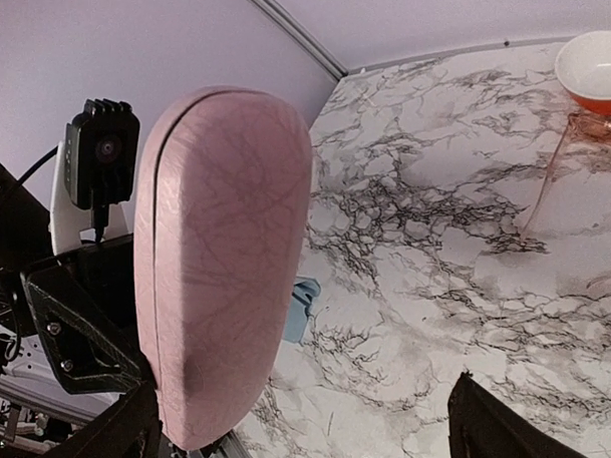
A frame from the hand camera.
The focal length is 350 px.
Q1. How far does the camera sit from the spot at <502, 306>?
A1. about 28.5 cm

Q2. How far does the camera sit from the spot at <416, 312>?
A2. about 35.2 cm

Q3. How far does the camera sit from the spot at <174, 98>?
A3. about 62.7 cm

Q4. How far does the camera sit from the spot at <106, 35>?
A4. about 52.3 cm

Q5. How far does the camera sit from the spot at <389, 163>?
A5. about 50.1 cm

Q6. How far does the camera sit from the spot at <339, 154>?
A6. about 61.1 cm

